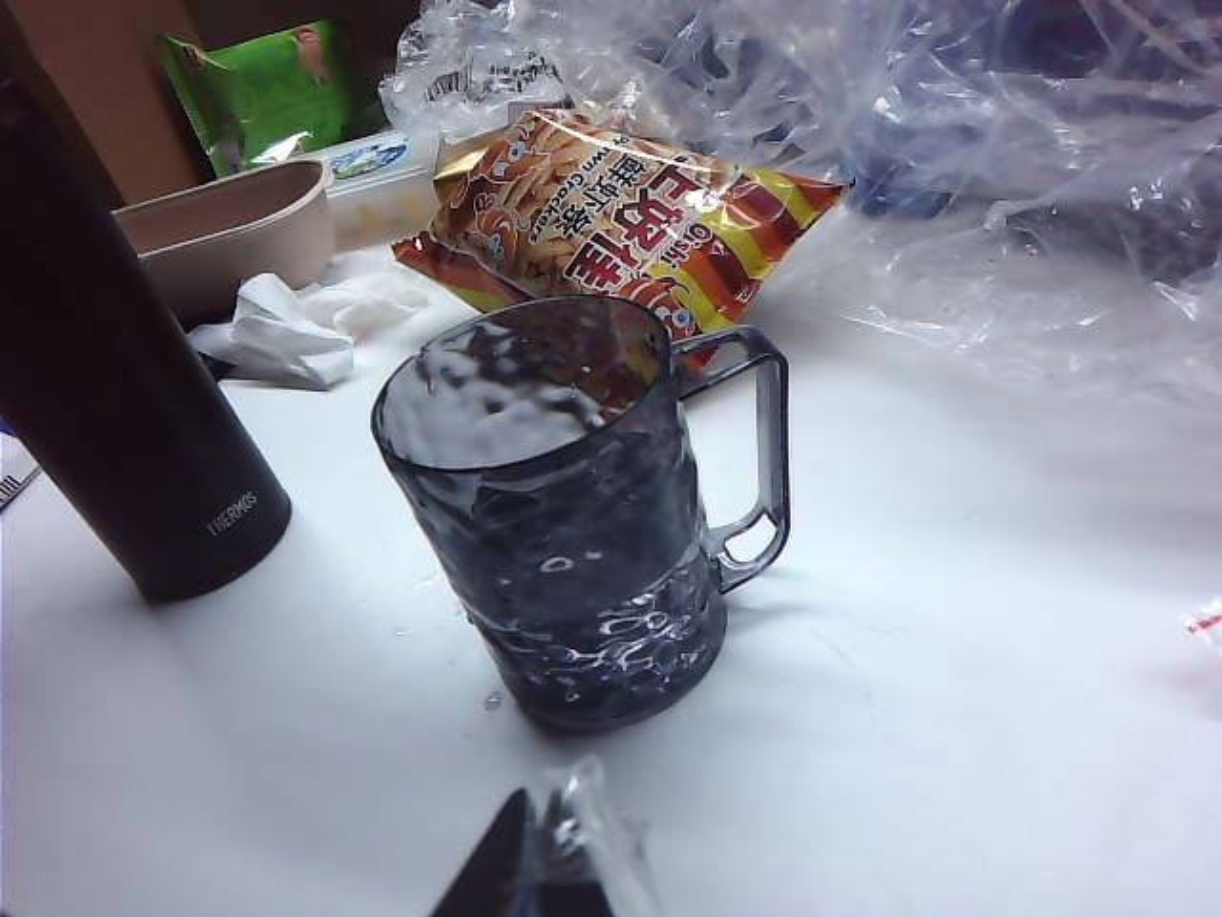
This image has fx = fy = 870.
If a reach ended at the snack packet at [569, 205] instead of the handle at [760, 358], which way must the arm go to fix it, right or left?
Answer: right
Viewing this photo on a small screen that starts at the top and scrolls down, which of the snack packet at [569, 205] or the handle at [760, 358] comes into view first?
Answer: the snack packet
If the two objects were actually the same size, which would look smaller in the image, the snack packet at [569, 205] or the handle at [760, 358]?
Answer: the snack packet
